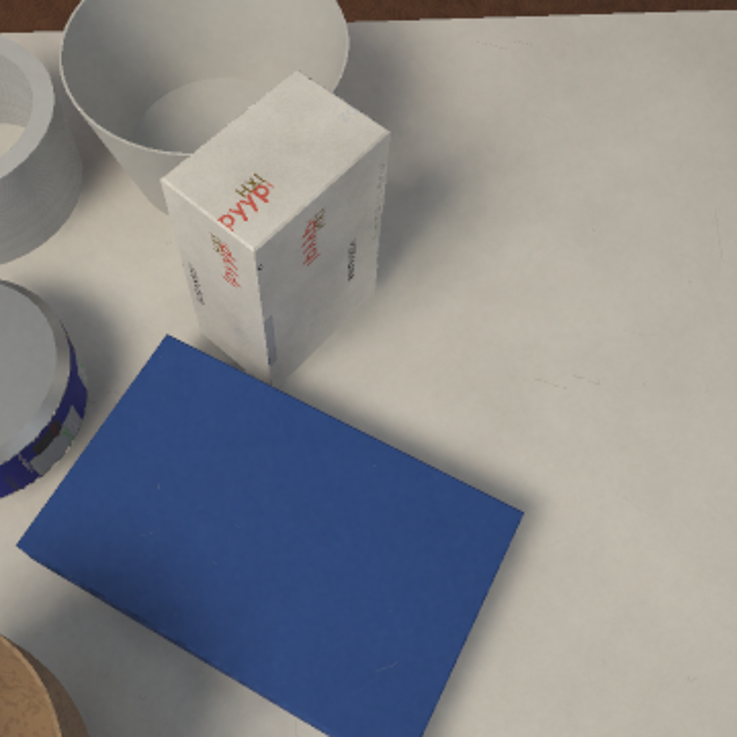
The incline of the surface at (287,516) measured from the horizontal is 0°.
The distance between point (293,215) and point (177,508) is 4 inches.
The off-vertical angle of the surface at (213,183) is 90°.
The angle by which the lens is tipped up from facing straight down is 27°.
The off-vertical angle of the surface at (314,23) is 14°.
